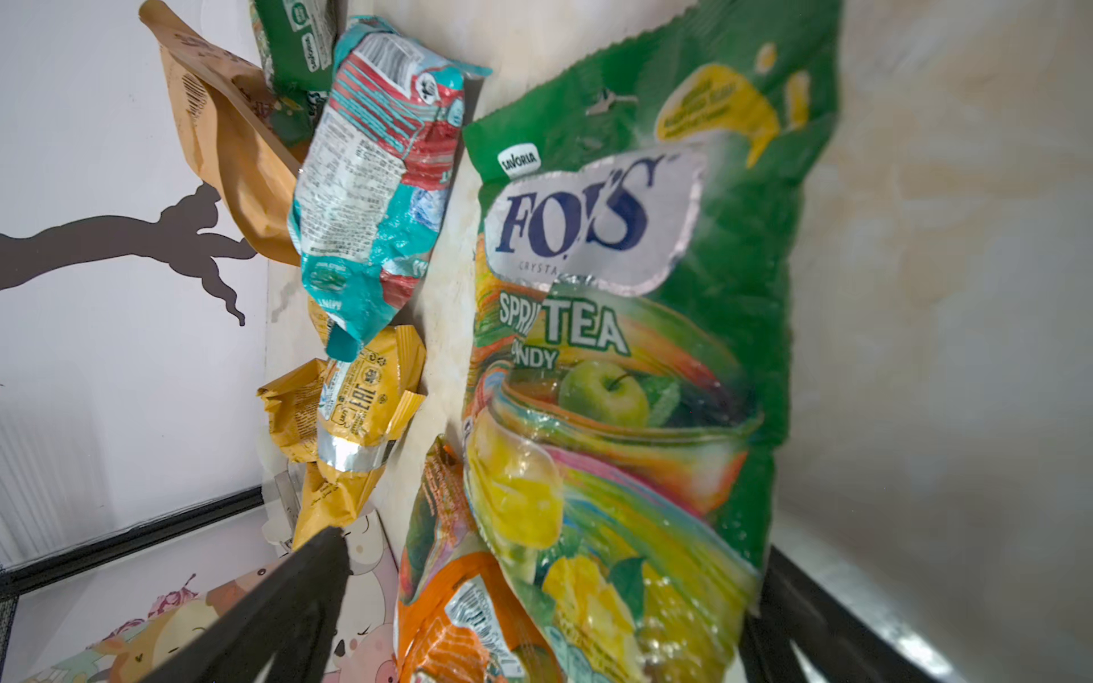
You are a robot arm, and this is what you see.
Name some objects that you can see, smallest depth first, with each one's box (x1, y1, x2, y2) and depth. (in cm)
1. orange snack bag: [395, 437, 563, 683]; 15.3 cm
2. teal snack package: [288, 17, 489, 362]; 16.6 cm
3. brown paper pouch: [139, 0, 306, 266]; 21.5 cm
4. yellow snack package: [317, 326, 425, 474]; 21.5 cm
5. green snack package: [250, 0, 336, 123]; 22.9 cm
6. yellow snack package: [293, 461, 385, 549]; 23.3 cm
7. yellow snack package: [257, 359, 327, 463]; 28.3 cm

